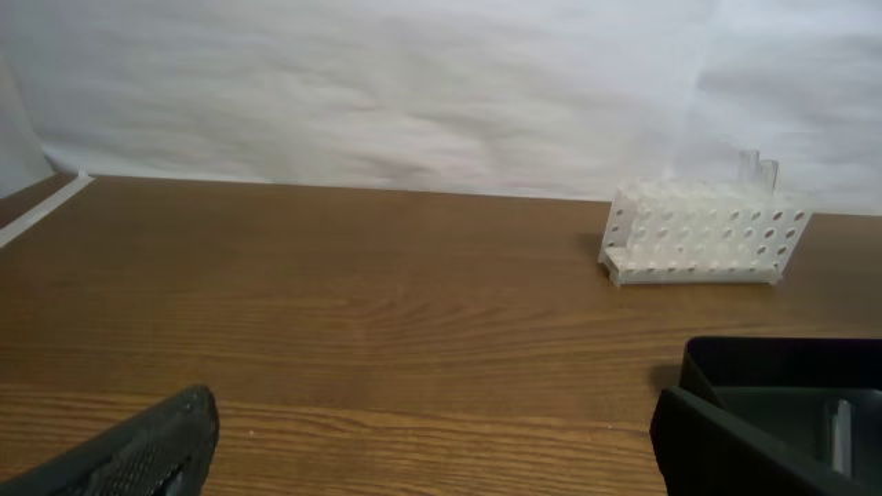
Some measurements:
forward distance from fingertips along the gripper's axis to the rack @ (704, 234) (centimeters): 34
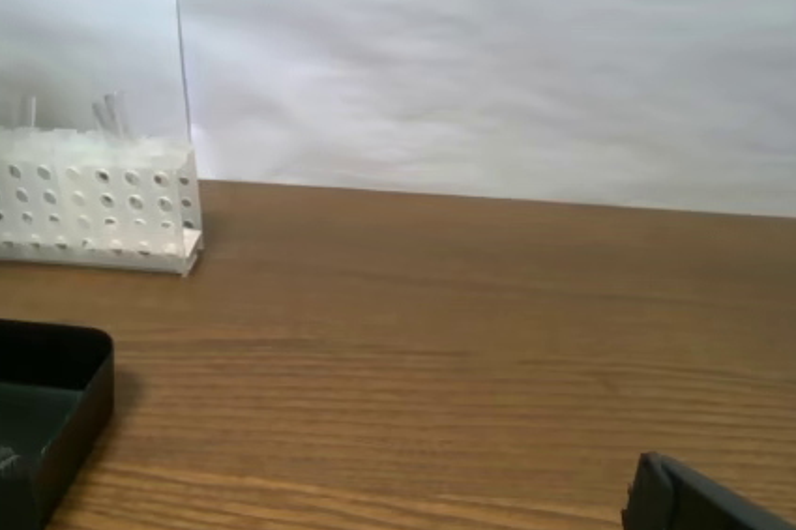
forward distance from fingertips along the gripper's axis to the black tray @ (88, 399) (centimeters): 17
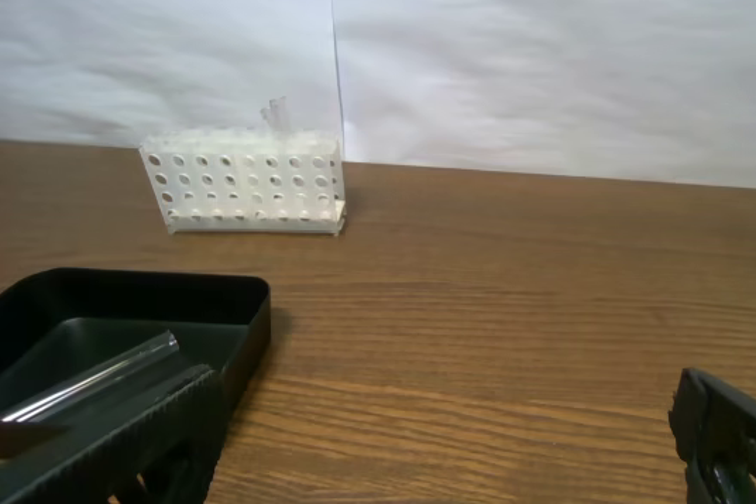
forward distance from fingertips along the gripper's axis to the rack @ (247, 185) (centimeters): 36
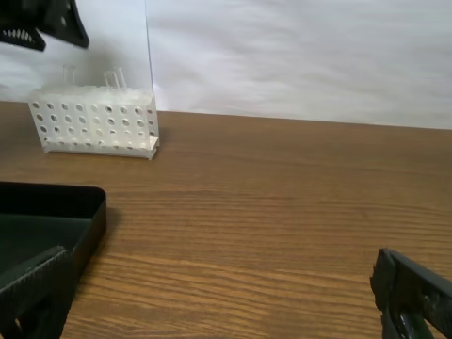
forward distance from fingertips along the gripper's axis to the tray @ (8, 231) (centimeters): 19
